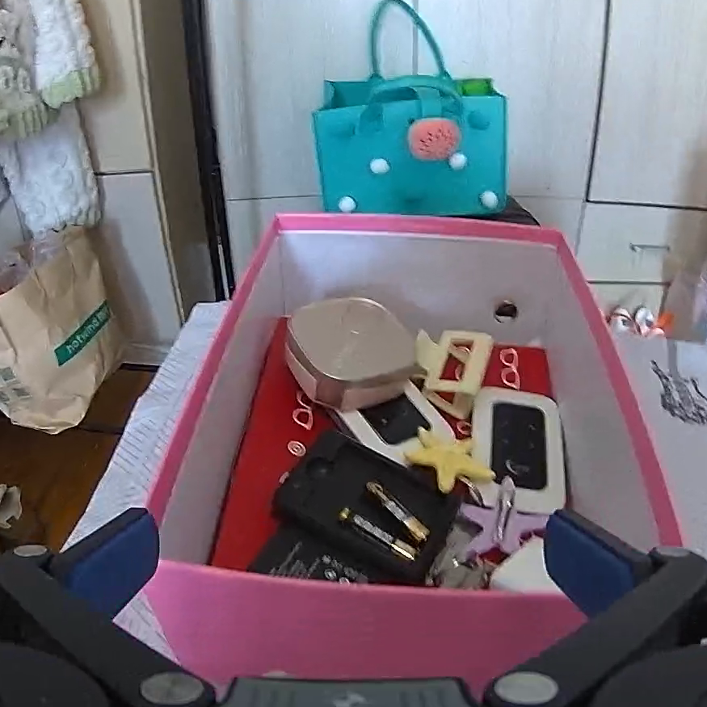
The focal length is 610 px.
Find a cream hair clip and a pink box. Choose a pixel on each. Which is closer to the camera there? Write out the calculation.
Cream hair clip: at (449, 368), depth ≈ 40.1 cm
Pink box: at (376, 618), depth ≈ 19.6 cm
Compare the depths: 19.6 < 40.1
Answer: pink box
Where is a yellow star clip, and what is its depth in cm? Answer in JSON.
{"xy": [449, 458], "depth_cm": 33.5}
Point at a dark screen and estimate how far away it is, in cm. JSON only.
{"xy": [522, 448], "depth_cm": 36.0}
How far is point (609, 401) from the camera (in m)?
0.294
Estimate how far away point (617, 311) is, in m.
1.272
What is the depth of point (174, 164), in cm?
124.1
